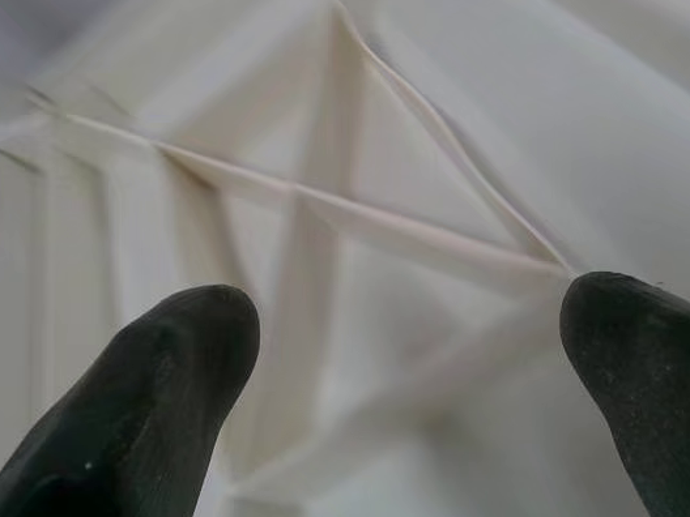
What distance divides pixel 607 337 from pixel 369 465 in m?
0.07

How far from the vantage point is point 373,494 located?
13.1 centimetres

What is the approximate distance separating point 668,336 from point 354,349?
0.09m

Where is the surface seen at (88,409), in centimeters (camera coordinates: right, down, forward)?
(-2.9, 1.7, 6.1)

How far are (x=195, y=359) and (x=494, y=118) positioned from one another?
13.3 cm

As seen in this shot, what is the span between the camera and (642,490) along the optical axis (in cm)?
7.6

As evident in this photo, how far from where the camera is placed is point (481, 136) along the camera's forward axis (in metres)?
0.17

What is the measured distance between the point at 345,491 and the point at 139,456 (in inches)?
3.39

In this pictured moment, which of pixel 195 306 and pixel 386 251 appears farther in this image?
pixel 386 251

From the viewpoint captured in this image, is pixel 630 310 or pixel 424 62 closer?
pixel 630 310

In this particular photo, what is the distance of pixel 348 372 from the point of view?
0.482 ft

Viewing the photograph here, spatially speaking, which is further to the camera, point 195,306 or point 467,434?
point 467,434

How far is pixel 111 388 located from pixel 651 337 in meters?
0.07

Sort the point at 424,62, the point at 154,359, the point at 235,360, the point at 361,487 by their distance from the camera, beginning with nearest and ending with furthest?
the point at 154,359 < the point at 235,360 < the point at 361,487 < the point at 424,62

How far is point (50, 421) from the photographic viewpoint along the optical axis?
61 millimetres

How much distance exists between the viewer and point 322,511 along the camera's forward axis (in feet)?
0.44

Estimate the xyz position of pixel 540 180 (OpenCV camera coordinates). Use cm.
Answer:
(5.6, -2.2, 14.9)

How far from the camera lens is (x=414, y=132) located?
187mm

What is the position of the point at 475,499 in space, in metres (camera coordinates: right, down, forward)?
(0.029, 0.054, 0.116)

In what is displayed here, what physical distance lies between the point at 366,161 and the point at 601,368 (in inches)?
4.64

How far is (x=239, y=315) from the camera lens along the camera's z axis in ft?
0.31

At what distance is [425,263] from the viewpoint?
0.15m

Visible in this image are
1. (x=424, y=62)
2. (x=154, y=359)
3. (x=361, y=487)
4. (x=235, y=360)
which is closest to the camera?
(x=154, y=359)
